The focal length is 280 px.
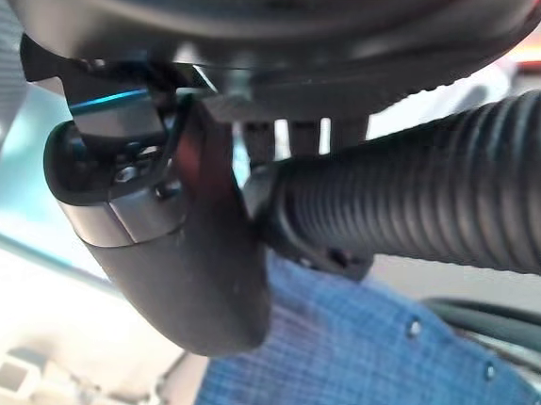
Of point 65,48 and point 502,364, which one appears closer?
point 65,48

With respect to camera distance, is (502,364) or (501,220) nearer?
(501,220)

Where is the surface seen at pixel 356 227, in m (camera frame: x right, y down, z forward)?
(0.018, 0.005, 0.061)

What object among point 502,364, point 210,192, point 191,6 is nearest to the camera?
point 191,6

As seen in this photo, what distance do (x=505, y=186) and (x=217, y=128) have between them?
55 millimetres

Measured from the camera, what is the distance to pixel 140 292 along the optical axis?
0.07 metres

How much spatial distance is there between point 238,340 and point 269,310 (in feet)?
0.04

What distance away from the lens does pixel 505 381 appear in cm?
22.8

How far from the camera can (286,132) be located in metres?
0.11

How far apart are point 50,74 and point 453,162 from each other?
7.5cm

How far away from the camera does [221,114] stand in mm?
66

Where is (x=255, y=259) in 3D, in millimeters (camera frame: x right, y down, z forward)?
(-4, 17, 83)

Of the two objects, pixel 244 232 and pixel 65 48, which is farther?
pixel 244 232

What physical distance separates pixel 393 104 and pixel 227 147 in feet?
0.13

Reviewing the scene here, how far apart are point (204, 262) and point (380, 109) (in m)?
0.05

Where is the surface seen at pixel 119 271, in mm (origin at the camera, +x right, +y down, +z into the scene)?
(-35, 16, 66)

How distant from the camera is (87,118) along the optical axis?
2.21 inches

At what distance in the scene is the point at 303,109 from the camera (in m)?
0.06

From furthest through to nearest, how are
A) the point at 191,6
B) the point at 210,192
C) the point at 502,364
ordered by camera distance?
1. the point at 502,364
2. the point at 210,192
3. the point at 191,6

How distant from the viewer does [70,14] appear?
4.6 cm

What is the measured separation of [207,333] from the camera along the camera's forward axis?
0.262 feet

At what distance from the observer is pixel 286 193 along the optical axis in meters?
0.07

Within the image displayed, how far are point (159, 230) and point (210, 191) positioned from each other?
1.4 centimetres
